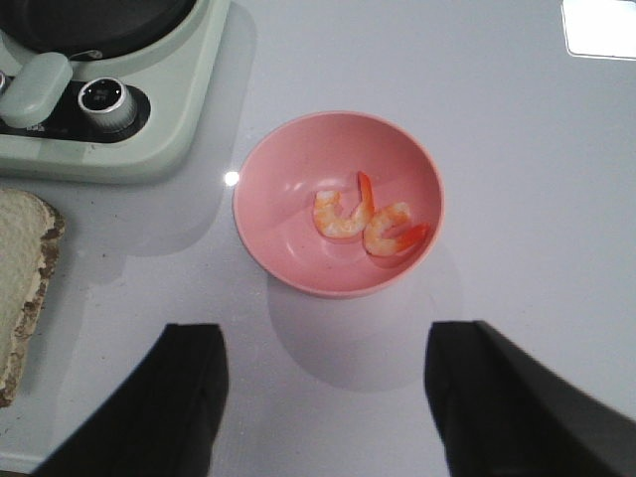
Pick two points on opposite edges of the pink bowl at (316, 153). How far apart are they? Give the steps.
Real size ~ 13.4 cm
Edges: (234, 204), (443, 204)
Size in the image = 443 - 234 = 209 px
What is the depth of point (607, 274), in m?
0.346
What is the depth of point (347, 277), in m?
0.340
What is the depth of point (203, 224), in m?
0.373
